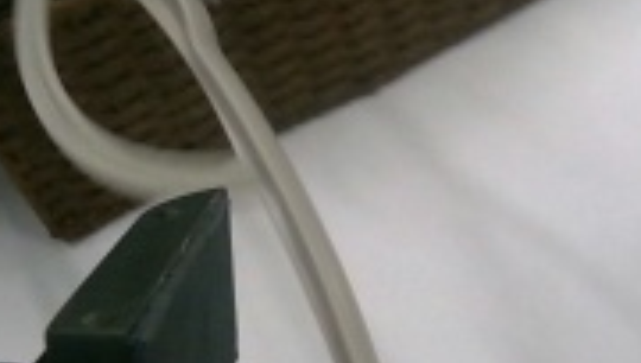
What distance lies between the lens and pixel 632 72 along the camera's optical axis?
40.5 centimetres

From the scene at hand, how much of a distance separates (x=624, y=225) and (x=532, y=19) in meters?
0.166

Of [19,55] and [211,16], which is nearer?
[19,55]

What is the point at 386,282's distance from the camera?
1.143 feet

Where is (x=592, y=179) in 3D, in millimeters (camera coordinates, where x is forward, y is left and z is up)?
(360, -130, 1)

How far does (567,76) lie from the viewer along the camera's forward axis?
41.4 centimetres

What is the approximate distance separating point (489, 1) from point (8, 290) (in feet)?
0.998

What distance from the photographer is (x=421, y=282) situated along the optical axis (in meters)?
0.343

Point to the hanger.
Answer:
[329,279]

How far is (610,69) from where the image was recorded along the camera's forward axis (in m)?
0.411

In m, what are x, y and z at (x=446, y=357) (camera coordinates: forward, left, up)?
(0.314, -0.053, -0.073)

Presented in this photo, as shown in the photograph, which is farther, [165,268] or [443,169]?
[443,169]

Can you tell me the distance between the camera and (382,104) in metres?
0.434

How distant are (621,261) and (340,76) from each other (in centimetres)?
18.3

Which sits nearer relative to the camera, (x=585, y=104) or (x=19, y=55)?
(x=19, y=55)

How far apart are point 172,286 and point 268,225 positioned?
309 millimetres

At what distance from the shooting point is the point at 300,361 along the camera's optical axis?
33.1cm

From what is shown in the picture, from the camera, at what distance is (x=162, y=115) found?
398 millimetres
